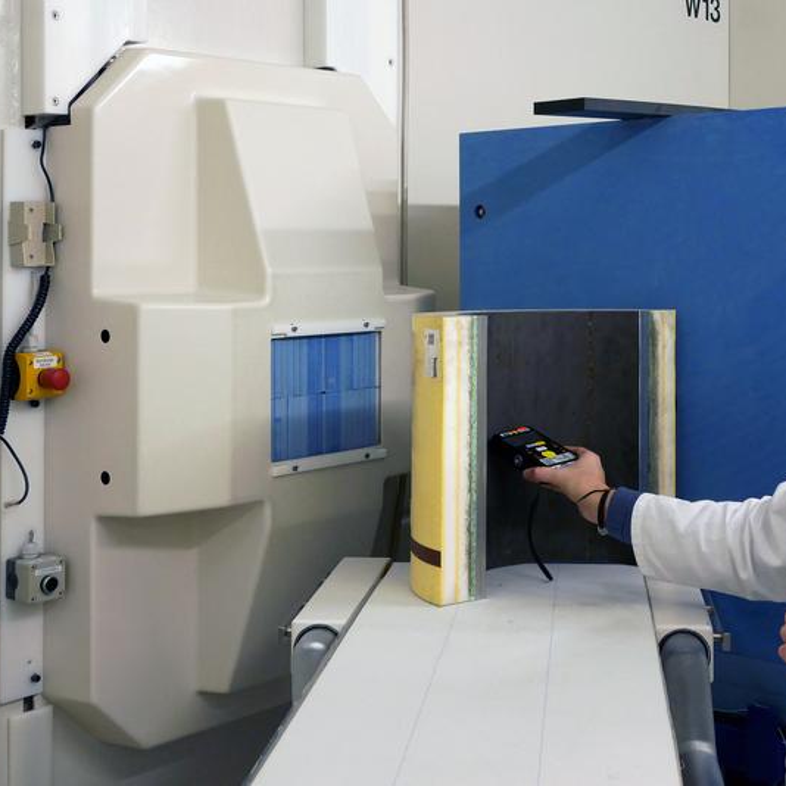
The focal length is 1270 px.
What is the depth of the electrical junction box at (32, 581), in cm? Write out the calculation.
Edges: (5, 578), (66, 578)
Real span: about 8.4 cm
Span in the image = 66 - 5 = 61 px
Depth = focal length * real span / span in the image = 1270 * 8.4 / 61 = 174.9 cm
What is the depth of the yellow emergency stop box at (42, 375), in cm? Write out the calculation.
Edges: (17, 377), (70, 377)
Real span: about 7.3 cm
Span in the image = 70 - 17 = 53 px
Depth = focal length * real span / span in the image = 1270 * 7.3 / 53 = 174.9 cm
